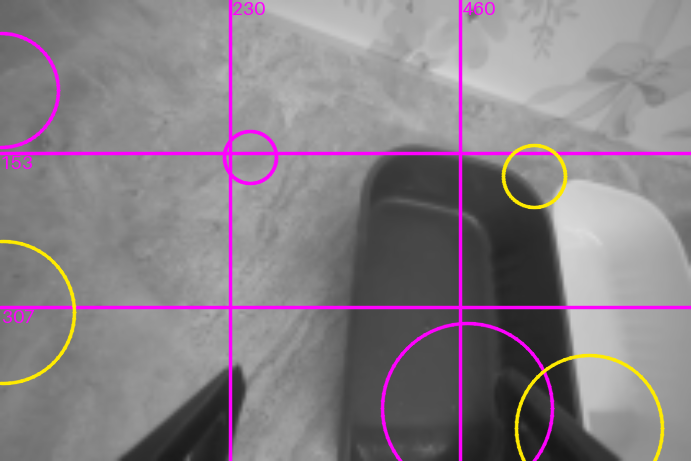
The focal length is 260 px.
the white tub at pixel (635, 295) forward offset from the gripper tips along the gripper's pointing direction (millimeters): 161
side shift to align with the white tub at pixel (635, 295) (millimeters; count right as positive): 290
